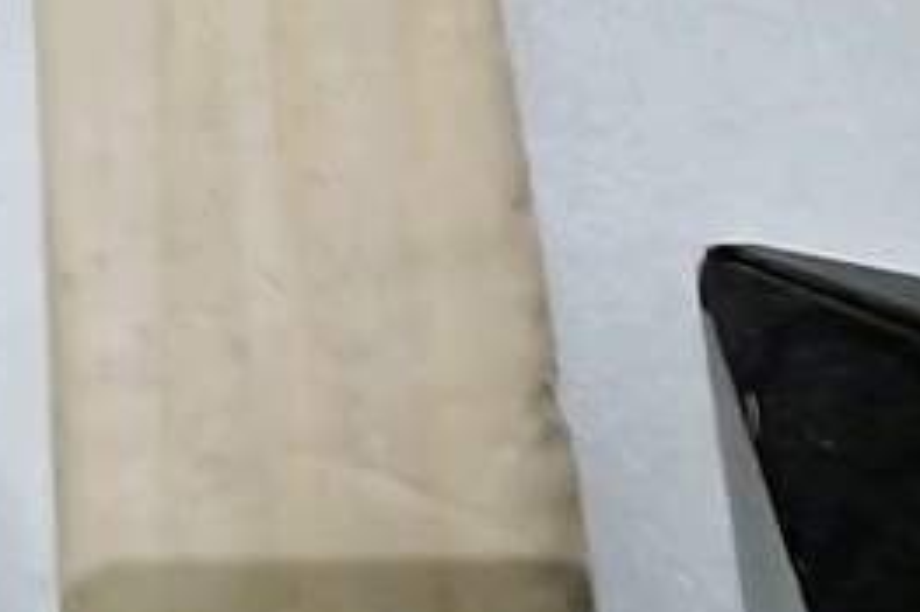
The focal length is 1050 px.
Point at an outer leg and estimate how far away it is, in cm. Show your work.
Pixel: (274, 145)
Opposite edges: (49, 228), (528, 208)
Span in the image = sqrt((528 - 49)^2 + (228 - 208)^2) = 479 px
Physical span ≈ 3.7 cm
Distance from the camera = focal length * physical span / span in the image = 1050 * 3.7 / 479 = 8.1 cm
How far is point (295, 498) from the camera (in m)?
0.075
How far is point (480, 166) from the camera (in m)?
0.078
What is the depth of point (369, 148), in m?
0.080
